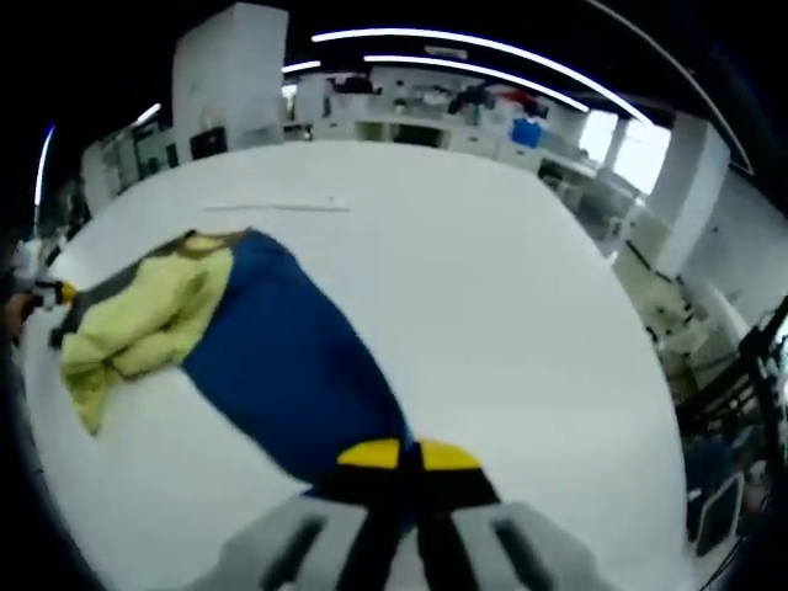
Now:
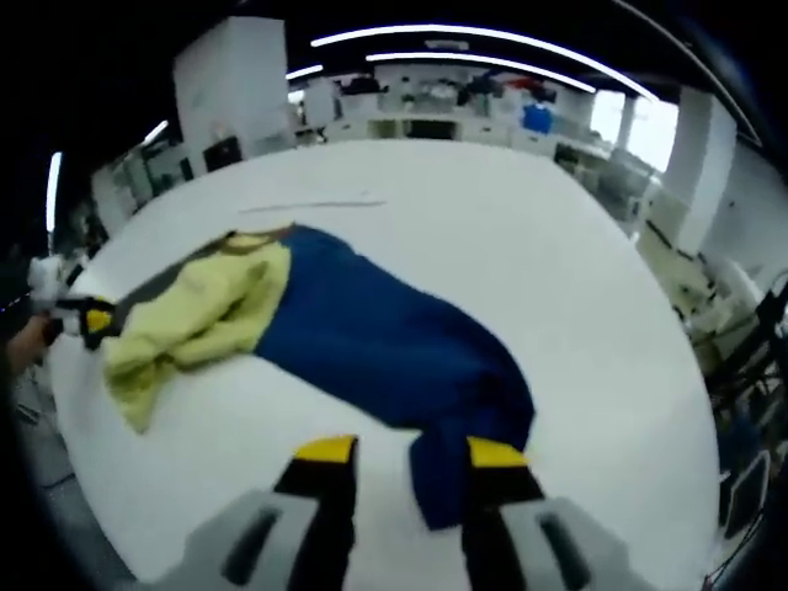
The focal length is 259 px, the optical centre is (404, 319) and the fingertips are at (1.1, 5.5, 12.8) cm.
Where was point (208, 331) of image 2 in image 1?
[149, 341]
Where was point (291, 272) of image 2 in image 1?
[228, 285]
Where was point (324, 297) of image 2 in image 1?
[259, 314]
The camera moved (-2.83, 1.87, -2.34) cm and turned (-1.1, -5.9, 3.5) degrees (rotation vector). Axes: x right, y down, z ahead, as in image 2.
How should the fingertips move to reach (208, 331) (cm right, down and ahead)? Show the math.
Same point in image 1: (149, 341)
Lens distortion: too large to triangulate
Depth by eye ≈ 19.2 cm
Right of the camera ≈ -18.4 cm
Down from the camera ≈ 1.1 cm
From the fingertips = (right, down, depth) − fingertips = (-18.4, 1.1, 19.2) − (1.1, 5.5, 12.8) = (-19.5, -4.4, 6.4) cm
Is that point where the fingertips would close? no
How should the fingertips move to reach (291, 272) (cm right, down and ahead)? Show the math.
Same point in image 1: (228, 285)
Lens distortion: too large to triangulate
Depth by eye ≈ 25.0 cm
Right of the camera ≈ -11.9 cm
Down from the camera ≈ -4.9 cm
From the fingertips = (right, down, depth) − fingertips = (-11.9, -4.9, 25.0) − (1.1, 5.5, 12.8) = (-13.0, -10.4, 12.2) cm
Is that point where the fingertips would close? no
